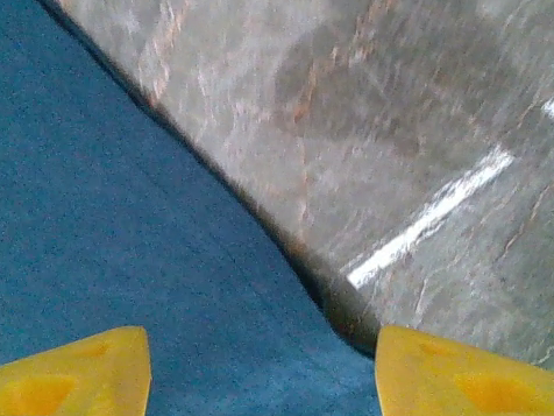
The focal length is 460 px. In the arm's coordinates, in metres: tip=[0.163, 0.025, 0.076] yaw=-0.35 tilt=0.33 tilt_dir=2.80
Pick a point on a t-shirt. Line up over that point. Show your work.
T-shirt: pixel (35, 168)
Spot straight below the gripper: (327, 199)
Error right in the picture ≈ -0.114 m
Error up in the picture ≈ -0.003 m
Picture right, in the arm's axes = (cos(yaw), sin(yaw)) = (cos(-0.35), sin(-0.35)) = (0.939, -0.343)
Picture up, in the arm's axes = (-sin(yaw), cos(yaw)) = (0.343, 0.939)
Move = error right × picture right + error up × picture up = -0.114 × (0.939, -0.343) + (-0.003) × (0.343, 0.939) = (-0.108, 0.036) m
Target = tip + move = (0.163, 0.025) + (-0.108, 0.036) = (0.055, 0.061) m
Distance to move = √((-0.108)² + 0.036²) = 0.114 m
Lined up to begin with (within 0.02 m)? 0.114 ≥ 0.02, so no
